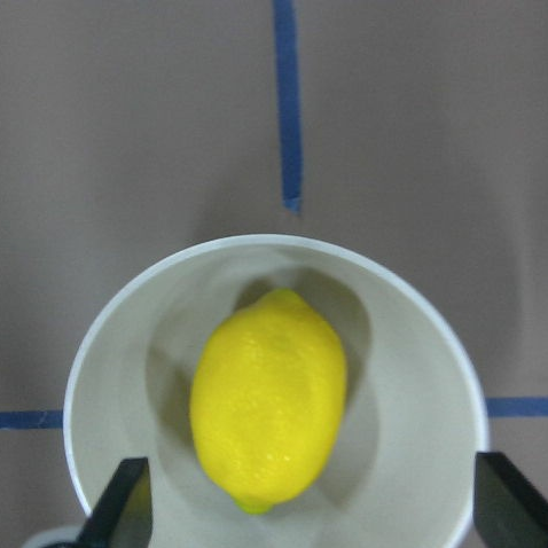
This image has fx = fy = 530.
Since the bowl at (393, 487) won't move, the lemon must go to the right in the image to meet it.
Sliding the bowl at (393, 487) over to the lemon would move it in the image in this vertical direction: up.
